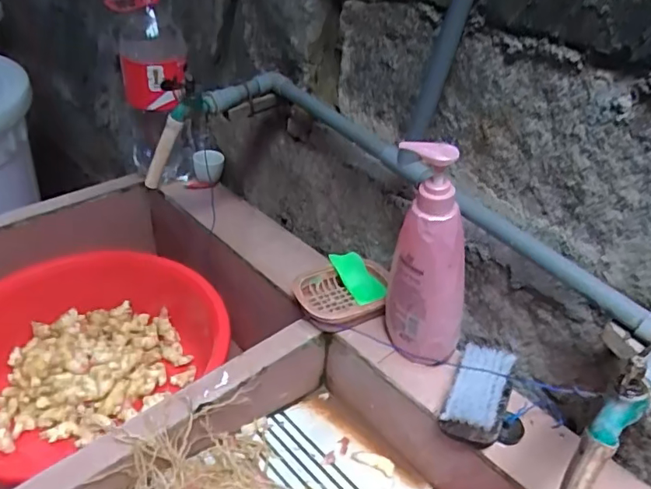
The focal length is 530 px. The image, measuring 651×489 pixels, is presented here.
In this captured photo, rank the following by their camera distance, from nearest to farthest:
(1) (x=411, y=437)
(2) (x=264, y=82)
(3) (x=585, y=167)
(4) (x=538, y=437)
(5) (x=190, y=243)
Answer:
(3) (x=585, y=167)
(4) (x=538, y=437)
(1) (x=411, y=437)
(2) (x=264, y=82)
(5) (x=190, y=243)

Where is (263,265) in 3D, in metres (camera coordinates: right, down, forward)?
(-0.093, 0.031, 0.782)

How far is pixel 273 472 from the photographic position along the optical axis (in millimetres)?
604

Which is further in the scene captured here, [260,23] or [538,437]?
[260,23]

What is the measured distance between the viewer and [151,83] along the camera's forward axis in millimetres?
882

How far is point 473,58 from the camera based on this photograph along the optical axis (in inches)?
21.87

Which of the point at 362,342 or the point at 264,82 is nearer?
the point at 362,342

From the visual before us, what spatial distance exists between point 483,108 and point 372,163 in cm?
18.8

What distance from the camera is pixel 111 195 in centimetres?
94.2

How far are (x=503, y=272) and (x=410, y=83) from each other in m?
0.245

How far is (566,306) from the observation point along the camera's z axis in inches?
21.81

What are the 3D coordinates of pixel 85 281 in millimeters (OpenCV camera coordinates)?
(-419, 64, 906)

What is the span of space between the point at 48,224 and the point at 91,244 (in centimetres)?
7.8

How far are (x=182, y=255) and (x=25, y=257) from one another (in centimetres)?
26.4

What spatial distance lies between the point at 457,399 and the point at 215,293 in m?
0.476

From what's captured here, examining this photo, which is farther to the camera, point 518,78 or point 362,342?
point 362,342

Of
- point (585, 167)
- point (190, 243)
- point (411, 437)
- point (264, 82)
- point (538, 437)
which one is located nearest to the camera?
point (585, 167)

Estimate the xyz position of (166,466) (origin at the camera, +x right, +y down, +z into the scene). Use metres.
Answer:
(-0.174, 0.244, 0.570)

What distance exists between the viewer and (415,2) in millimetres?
595

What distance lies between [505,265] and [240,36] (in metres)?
0.577

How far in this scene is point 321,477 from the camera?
24.22 inches

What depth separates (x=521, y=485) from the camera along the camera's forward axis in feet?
1.728

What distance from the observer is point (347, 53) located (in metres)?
0.687
